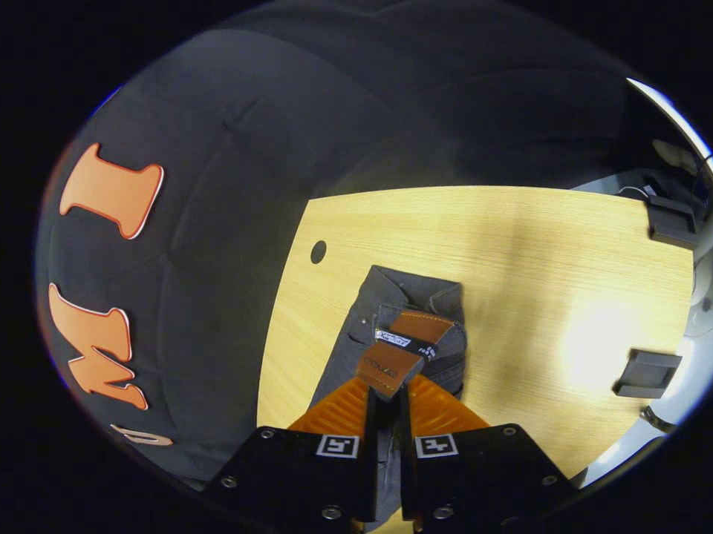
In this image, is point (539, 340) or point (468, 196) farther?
point (468, 196)

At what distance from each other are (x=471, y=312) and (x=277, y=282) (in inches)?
17.62

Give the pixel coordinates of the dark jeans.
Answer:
[382, 312]

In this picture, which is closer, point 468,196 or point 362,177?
point 468,196

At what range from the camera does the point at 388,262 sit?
36.1 centimetres

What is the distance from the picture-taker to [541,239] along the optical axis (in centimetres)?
20.8

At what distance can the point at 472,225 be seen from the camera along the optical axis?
0.28m

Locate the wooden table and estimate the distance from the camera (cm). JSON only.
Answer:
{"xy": [538, 245], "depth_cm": 21.0}

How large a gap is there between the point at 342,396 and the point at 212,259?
1.304ft

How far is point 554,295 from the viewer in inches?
7.17

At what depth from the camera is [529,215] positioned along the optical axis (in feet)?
0.74

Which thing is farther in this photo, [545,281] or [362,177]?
[362,177]

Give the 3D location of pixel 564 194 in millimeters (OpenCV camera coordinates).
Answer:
(250, -105, 193)

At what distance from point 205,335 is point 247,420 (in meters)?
0.35

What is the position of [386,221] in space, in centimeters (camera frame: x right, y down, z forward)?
(5.0, -8.9, 39.6)

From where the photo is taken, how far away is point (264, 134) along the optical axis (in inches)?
14.90

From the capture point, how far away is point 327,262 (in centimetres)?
46.9

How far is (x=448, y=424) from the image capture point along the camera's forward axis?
0.233 feet

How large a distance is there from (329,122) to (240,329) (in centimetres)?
57.0
